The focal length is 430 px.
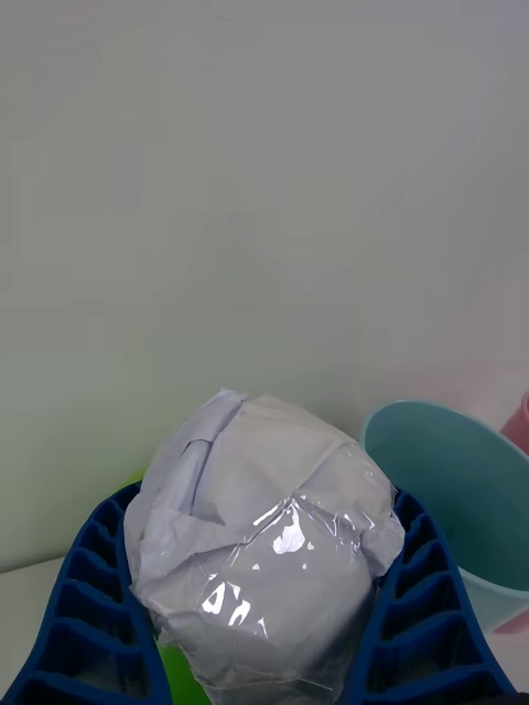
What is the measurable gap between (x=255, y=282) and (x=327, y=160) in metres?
0.097

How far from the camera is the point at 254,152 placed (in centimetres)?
26.3

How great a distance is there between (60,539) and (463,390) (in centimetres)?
47.4

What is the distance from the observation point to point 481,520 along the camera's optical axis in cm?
37.4

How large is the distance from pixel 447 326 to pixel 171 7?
371 mm

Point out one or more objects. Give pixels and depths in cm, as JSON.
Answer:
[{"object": "trash", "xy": [266, 562], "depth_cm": 8.4}]

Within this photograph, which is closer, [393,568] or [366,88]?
[393,568]

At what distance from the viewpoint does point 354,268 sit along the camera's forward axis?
0.355 meters

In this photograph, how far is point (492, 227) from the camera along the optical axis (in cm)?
39.3

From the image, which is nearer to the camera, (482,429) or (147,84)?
(147,84)

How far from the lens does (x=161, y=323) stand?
0.311 metres

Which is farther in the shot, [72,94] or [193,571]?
[72,94]

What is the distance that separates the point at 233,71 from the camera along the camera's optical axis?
0.757 ft

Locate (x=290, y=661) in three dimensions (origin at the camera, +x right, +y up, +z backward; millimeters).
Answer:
(5, -59, -82)

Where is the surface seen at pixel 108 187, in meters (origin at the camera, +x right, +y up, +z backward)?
(-0.087, 0.095, -0.243)

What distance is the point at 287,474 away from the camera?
0.091 metres

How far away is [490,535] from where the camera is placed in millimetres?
361

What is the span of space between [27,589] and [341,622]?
1.289 ft
